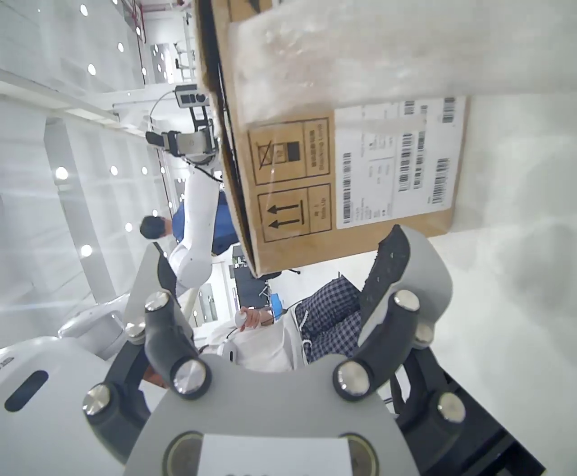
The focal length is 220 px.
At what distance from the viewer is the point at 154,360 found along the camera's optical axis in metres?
0.064

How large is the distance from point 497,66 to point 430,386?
0.171 meters

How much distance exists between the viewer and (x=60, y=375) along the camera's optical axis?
11.68 inches

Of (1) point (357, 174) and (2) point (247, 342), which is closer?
(1) point (357, 174)

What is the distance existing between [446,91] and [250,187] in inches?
5.34

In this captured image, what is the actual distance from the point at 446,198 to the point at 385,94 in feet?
0.298

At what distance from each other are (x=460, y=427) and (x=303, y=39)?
16.4 centimetres

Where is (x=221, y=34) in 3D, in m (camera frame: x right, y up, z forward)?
(-0.027, 0.089, 0.095)

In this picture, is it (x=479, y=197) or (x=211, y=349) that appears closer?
(x=479, y=197)

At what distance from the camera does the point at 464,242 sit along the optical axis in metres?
0.156

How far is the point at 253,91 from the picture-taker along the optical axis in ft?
0.348

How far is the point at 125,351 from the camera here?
0.076 metres

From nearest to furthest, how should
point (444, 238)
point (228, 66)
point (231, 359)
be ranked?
point (228, 66) < point (444, 238) < point (231, 359)

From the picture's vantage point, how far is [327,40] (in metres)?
0.104

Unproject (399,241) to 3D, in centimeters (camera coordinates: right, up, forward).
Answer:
(5.2, -0.6, 9.3)

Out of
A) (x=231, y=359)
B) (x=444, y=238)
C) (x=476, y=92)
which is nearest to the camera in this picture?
(x=476, y=92)

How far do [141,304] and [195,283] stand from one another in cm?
55.6

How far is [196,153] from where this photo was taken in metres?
0.420

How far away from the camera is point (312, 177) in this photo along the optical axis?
129mm

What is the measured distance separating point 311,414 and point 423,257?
0.068 m

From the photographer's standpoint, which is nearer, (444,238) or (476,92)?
(476,92)

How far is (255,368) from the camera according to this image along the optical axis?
832 mm

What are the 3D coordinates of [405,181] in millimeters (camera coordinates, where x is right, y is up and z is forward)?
(84, 32, 142)
